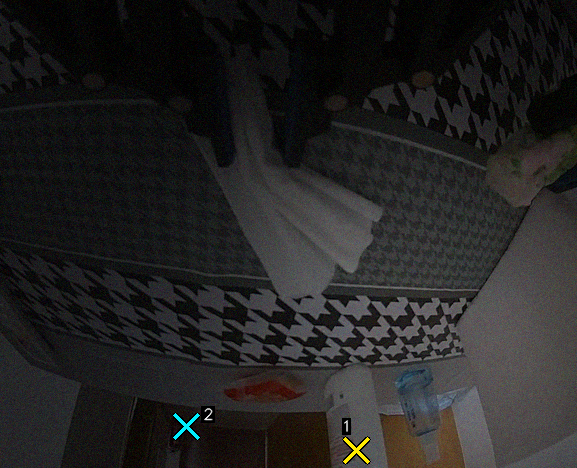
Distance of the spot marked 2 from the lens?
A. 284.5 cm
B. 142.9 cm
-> A. 284.5 cm
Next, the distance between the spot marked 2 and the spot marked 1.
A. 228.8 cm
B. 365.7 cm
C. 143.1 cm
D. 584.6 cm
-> B. 365.7 cm
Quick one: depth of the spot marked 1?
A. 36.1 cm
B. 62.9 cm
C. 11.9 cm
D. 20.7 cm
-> D. 20.7 cm
